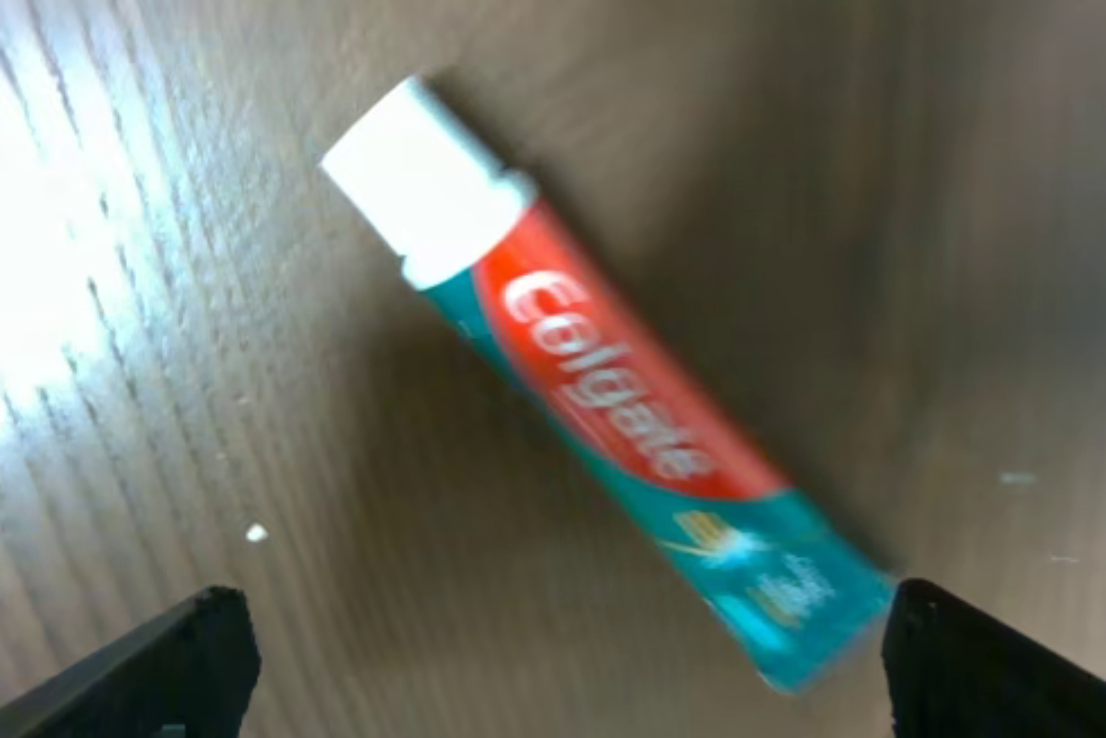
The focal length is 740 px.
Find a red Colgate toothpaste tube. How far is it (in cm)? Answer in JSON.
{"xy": [795, 590], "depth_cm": 15.2}
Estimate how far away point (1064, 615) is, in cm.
19.1
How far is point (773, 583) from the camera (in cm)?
14.9
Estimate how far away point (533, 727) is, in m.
0.161
